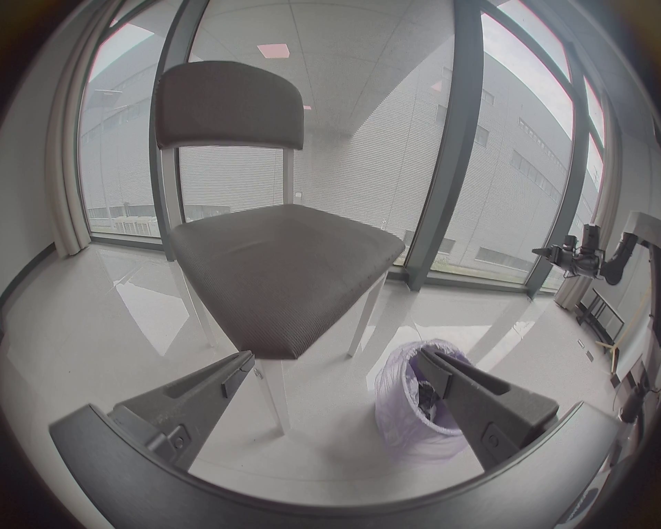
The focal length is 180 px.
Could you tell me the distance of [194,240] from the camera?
0.246 meters

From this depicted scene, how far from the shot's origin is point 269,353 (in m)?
0.153

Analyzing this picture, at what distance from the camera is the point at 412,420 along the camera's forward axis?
10.00 inches
